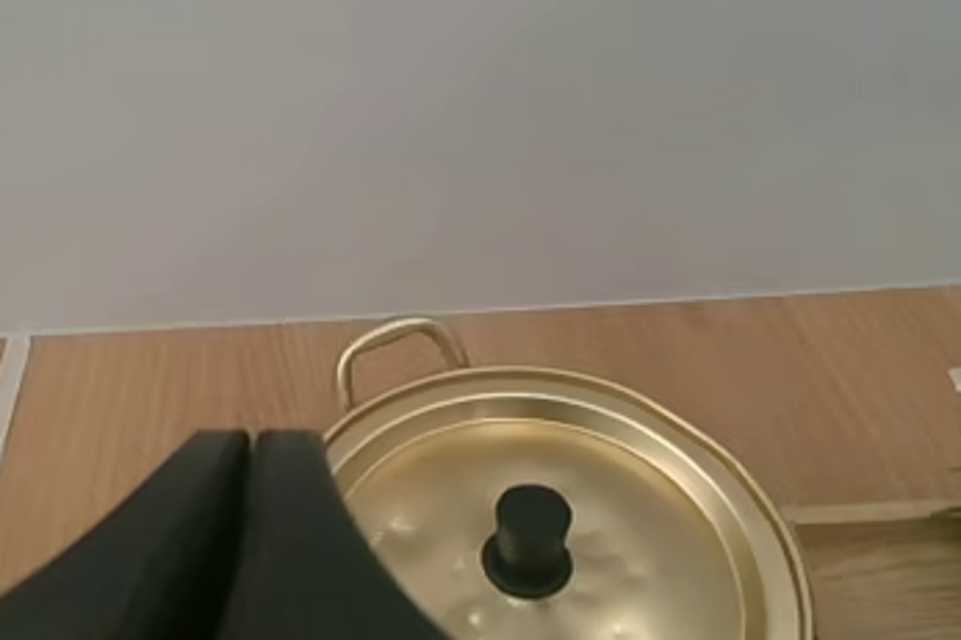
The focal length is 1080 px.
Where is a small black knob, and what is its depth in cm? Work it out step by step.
Location: (527, 558)
Endpoints: (527, 486), (527, 597)
Size in the image = 597 - 486 = 111 px
True size ~ 3.3 cm
Distance = focal length * true size / size in the image = 1080 * 3.3 / 111 = 32.1 cm
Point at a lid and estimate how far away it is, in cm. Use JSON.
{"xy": [582, 541], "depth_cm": 34.3}
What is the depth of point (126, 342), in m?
0.53
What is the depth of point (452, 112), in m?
0.47
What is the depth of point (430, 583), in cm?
33.2
